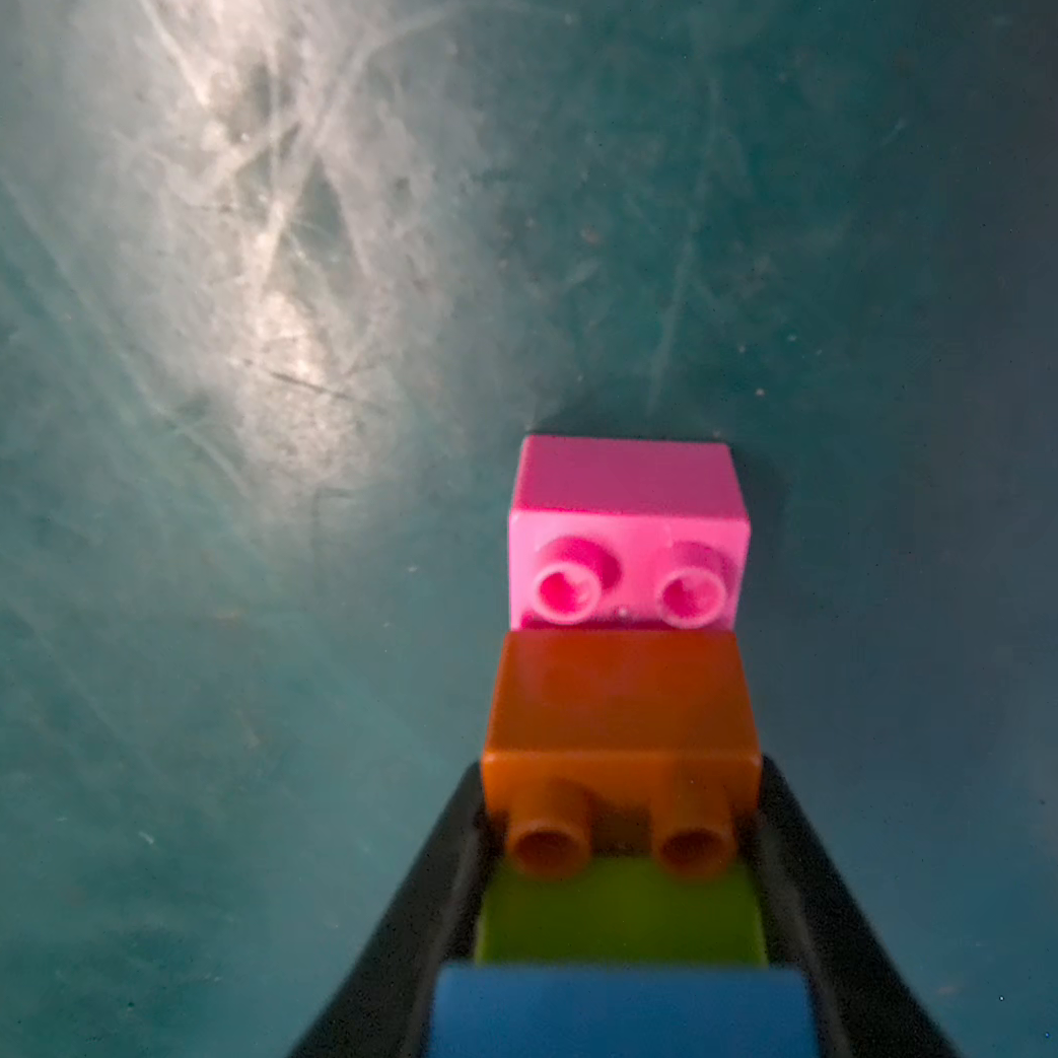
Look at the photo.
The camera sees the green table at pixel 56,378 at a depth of 10.0 centimeters.
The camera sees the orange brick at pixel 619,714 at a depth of 8.1 centimeters.
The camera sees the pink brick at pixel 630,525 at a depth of 8.8 centimeters.
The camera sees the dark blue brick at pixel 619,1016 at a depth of 5.7 centimeters.
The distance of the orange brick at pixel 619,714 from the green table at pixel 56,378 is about 9.3 centimeters.
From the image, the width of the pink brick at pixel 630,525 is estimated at 3.1 centimeters.
